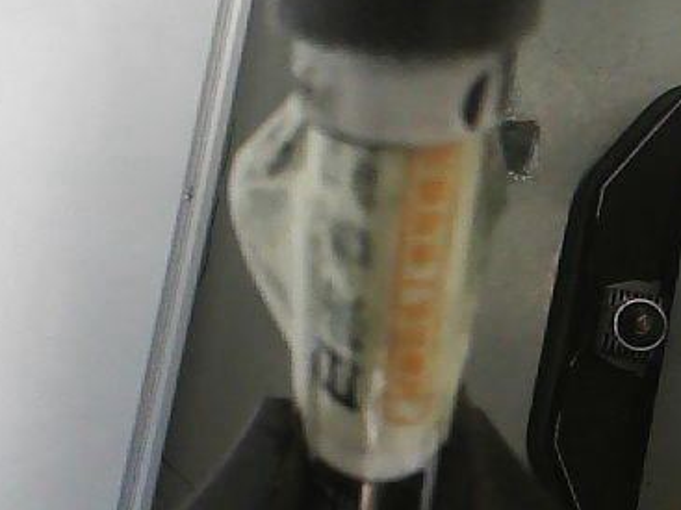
Tell me the distance between the camera and the surface at x=234, y=56. [m]
=> ~0.409 meters
How far is the surface at x=609, y=282 from the surface at x=422, y=186? [m]
=> ~0.859 meters
What depth would a depth sensor at the camera report for the surface at x=373, y=34? [m]
=> ~0.065 meters
